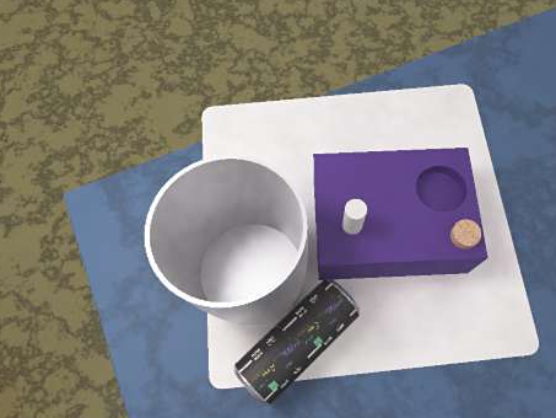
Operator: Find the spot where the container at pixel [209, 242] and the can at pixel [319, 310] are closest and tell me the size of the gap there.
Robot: 5 millimetres
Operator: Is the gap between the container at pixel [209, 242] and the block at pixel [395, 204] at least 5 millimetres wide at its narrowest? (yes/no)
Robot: yes
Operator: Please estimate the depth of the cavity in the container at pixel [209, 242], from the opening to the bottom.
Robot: 139 millimetres
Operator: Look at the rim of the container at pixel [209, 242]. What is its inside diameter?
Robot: 126 millimetres
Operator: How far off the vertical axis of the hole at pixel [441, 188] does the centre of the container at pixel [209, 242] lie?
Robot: 220 millimetres
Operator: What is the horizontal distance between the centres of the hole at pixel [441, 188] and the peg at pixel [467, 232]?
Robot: 57 millimetres
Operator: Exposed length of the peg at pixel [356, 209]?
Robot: 41 millimetres
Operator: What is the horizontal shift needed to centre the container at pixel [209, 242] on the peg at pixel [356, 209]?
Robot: 116 millimetres
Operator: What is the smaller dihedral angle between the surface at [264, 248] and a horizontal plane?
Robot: 0 deg
